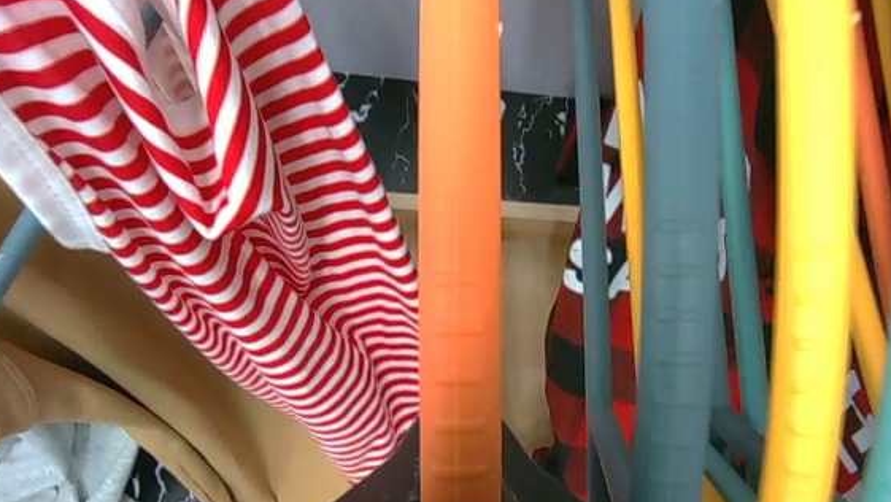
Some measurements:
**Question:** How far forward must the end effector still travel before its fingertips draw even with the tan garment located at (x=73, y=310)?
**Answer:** The tan garment located at (x=73, y=310): 0.10 m.

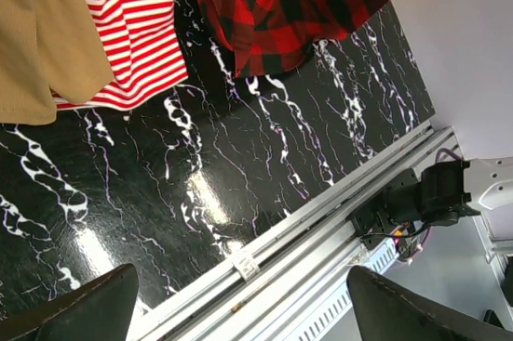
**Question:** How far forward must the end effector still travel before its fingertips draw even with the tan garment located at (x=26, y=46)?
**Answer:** The tan garment located at (x=26, y=46): 0.20 m.

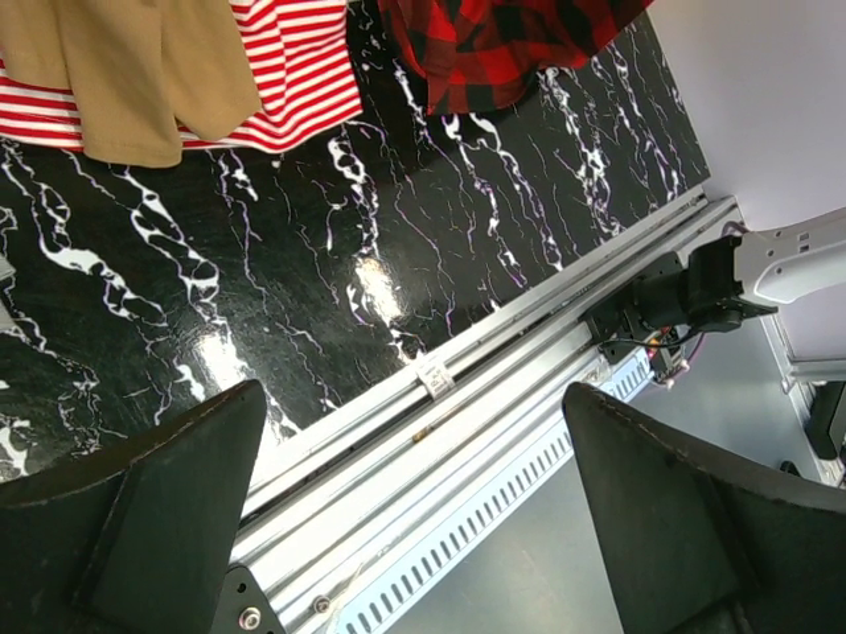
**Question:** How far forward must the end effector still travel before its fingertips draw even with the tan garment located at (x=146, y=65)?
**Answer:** The tan garment located at (x=146, y=65): 0.22 m.

